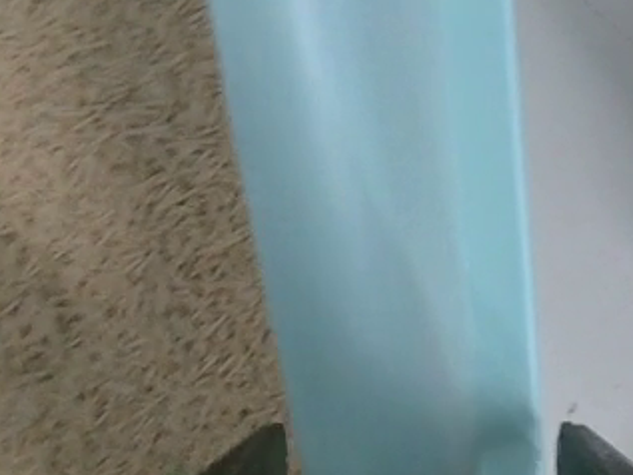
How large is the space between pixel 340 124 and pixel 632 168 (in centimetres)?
13.8

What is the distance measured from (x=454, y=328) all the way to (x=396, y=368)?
0.016m

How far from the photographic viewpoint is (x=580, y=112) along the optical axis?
0.776 feet

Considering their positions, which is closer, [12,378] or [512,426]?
[512,426]

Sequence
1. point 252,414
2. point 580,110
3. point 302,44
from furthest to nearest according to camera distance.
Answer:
1. point 252,414
2. point 580,110
3. point 302,44

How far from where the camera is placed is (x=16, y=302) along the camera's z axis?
10.58 inches

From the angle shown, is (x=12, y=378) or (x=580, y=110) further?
(x=12, y=378)

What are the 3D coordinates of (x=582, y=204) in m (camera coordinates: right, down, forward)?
(0.083, -0.011, 0.238)

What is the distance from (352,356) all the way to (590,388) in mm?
136

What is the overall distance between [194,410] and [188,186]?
0.073 metres

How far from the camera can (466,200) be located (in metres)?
0.148

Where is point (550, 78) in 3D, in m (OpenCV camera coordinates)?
(0.071, -0.048, 0.237)

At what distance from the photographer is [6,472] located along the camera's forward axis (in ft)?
0.891

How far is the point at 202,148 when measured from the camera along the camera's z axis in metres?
0.259

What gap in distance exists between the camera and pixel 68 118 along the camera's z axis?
0.867ft

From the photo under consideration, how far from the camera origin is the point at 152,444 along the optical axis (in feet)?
0.864

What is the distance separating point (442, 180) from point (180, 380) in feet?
0.478

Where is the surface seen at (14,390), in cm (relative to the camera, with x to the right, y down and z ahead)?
(-9.9, 5.1, 27.0)

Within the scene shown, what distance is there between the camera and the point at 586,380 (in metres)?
0.240

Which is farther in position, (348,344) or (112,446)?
(112,446)

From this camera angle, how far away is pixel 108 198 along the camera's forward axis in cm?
26.3

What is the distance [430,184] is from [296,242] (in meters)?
0.029

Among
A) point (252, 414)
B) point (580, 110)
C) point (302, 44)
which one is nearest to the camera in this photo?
point (302, 44)
